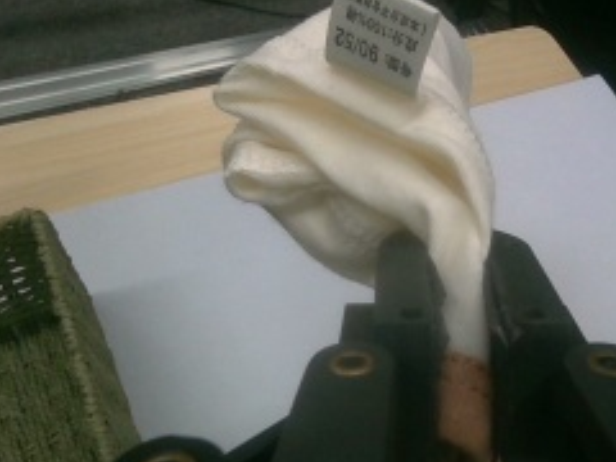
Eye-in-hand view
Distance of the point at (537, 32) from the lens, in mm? 632 mm
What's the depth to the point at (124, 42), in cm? 140.1 cm
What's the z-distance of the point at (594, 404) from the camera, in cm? 5.8 cm
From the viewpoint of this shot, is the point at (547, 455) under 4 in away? Yes
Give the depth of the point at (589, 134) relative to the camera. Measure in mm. 536 mm
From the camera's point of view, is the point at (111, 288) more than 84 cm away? No
